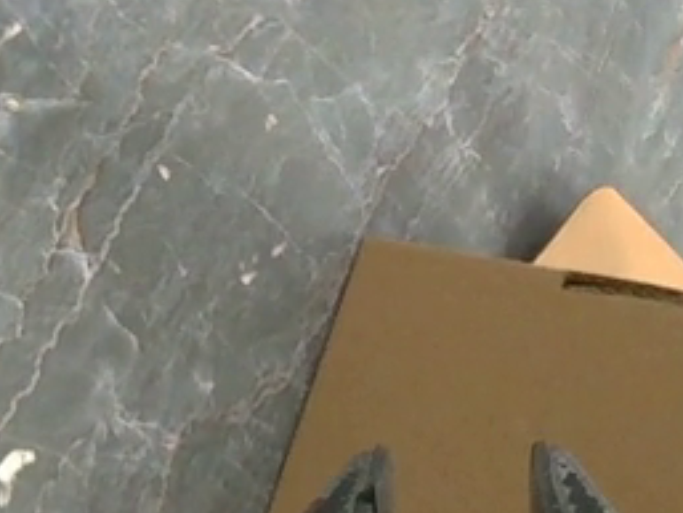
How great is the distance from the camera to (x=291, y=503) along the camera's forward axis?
0.248 m

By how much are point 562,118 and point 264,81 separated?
127mm

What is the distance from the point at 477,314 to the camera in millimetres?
229

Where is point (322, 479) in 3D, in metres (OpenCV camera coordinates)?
(-0.004, 0.053, 0.245)

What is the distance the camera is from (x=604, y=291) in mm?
209

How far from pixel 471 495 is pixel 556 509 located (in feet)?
0.335

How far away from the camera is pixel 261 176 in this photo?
0.772 ft

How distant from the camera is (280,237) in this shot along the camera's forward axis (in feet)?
0.794

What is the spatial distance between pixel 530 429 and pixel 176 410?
75mm

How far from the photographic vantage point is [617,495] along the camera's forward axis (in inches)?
7.47

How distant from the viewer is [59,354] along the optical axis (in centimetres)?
20.4

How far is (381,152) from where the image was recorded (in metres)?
0.263

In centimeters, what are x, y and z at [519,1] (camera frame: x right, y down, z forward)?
(5.1, -7.2, 29.8)

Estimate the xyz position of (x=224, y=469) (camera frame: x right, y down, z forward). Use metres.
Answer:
(-0.026, 0.049, 0.239)

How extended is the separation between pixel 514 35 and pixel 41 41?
0.489 ft

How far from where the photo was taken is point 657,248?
1.056ft

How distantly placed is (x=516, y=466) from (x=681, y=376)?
3.9cm
